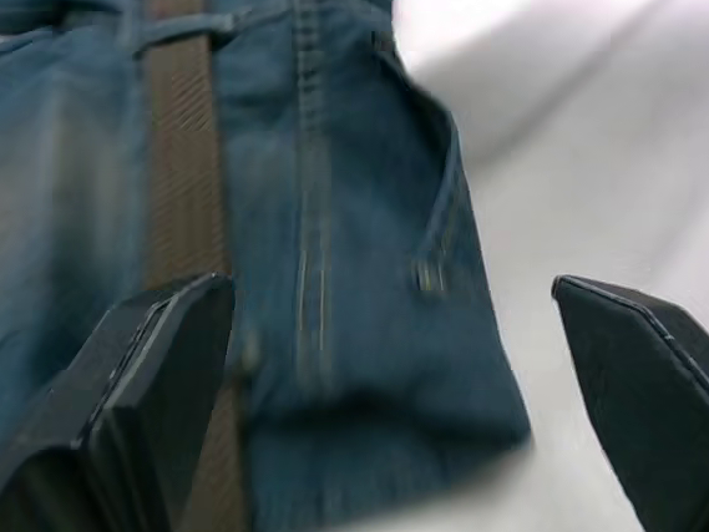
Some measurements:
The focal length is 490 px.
How far off is point x=403, y=465 from whoever took this picture? A rough figure will do. Write numbers in words.
Answer:
sixteen centimetres
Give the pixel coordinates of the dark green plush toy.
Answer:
no dark green plush toy in view
the depth at point x=320, y=411? A rough figure will do. Write numbers in words.
Answer:
sixteen centimetres
Locate the braided belt with one point.
Answer:
x=183, y=133
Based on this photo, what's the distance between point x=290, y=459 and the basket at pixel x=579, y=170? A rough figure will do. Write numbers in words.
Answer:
no basket visible
